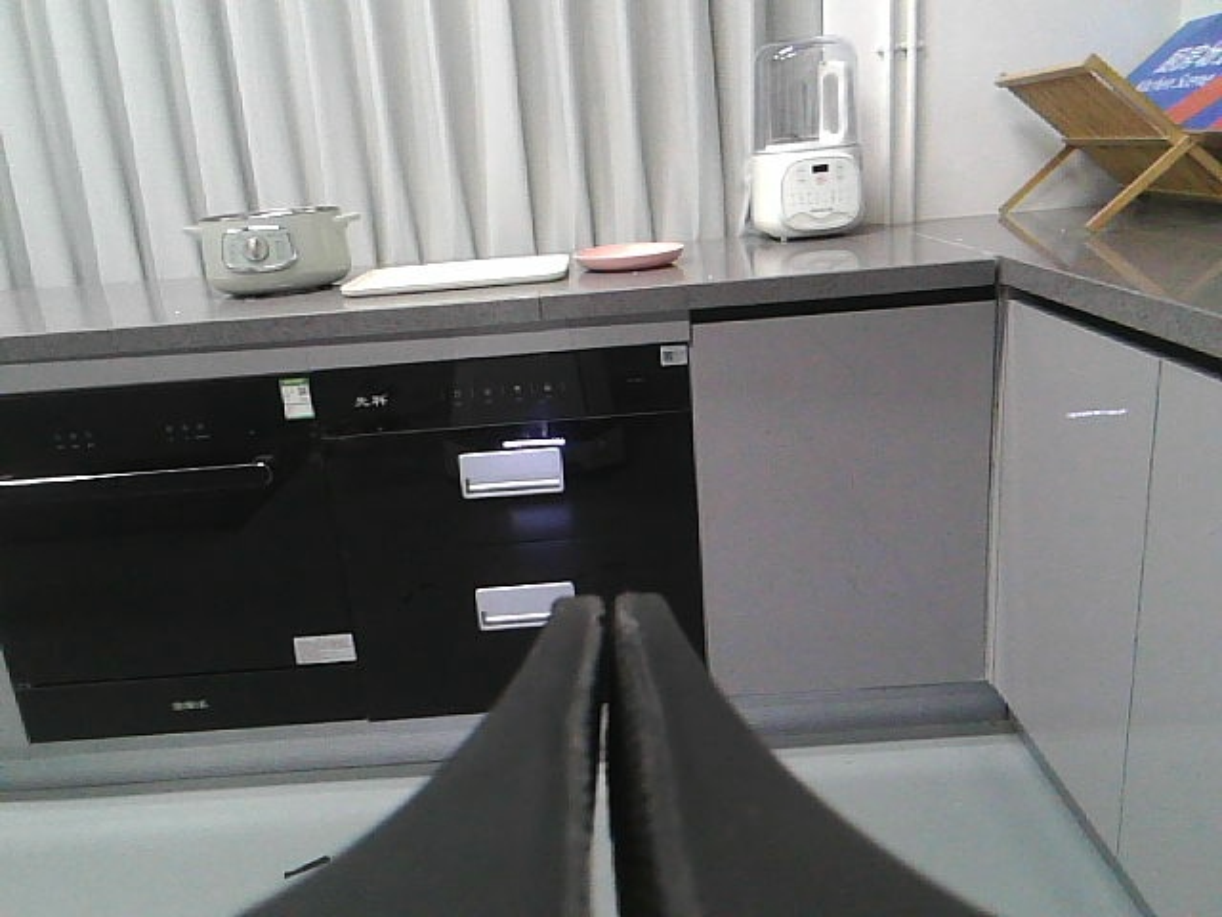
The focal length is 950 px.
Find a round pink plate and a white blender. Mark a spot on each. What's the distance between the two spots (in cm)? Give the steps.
Round pink plate: at (631, 253), depth: about 165.4 cm
White blender: at (806, 146), depth: about 180.2 cm
Offset across the image: about 40.7 cm
Depth offset = 180.2 - 165.4 = 14.8 cm
Straight-line distance = sqrt(offset across the image^2 + depth offset^2) = sqrt(40.7^2 + 14.8^2) = 43.3 cm
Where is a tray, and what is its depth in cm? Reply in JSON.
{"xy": [455, 272], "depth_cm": 173.4}
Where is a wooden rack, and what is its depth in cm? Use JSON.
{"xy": [1116, 125], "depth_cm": 161.8}
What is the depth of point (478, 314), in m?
1.438
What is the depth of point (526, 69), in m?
1.961
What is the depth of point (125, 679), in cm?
163.2
